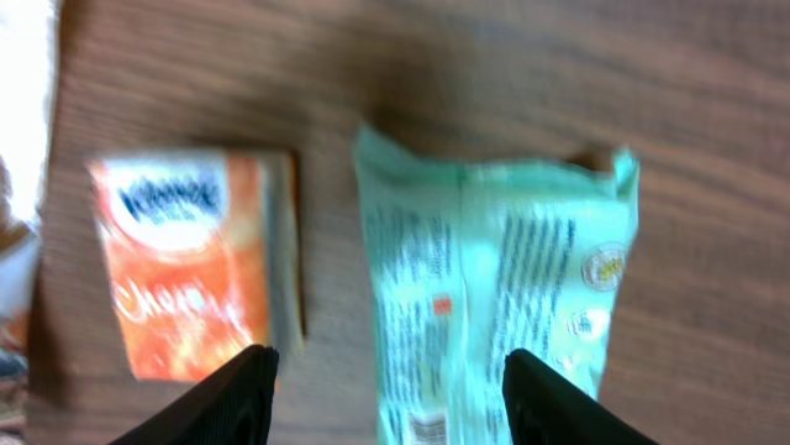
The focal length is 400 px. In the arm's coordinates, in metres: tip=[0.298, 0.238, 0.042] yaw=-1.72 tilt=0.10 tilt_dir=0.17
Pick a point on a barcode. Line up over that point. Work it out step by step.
Barcode: at (428, 425)
Where the gripper would land: (394, 312)
Offset right in the image ≈ 0.011 m
Offset up in the image ≈ -0.041 m
Image right, in the arm's axes = (cos(yaw), sin(yaw)) = (cos(-1.72), sin(-1.72)) = (-0.149, -0.989)
Image up, in the arm's axes = (-sin(yaw), cos(yaw)) = (0.989, -0.149)
Move = offset right * image right + offset up * image up = 0.011 * (-0.149, -0.989) + (-0.041) * (0.989, -0.149) = (-0.042, -0.005) m
Target = tip + move = (0.298, 0.238) + (-0.042, -0.005) = (0.256, 0.233) m
Length of the move = sqrt((-0.042)^2 + (-0.005)^2) = 0.042 m
Lined up before the move (within 0.02 m)? 0.042 >= 0.02, so no
